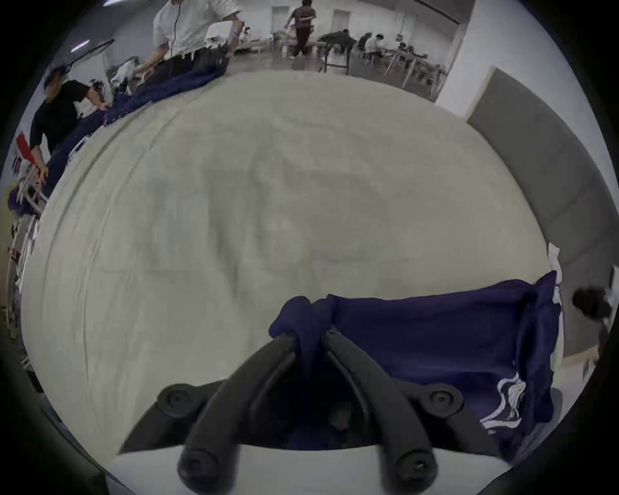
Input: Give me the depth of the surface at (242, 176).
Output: 19.7 centimeters.
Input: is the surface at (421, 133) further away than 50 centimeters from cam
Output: No.
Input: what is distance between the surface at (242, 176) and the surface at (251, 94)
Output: 30.2 centimeters.
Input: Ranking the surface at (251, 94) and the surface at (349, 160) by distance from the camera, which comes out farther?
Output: The surface at (251, 94).
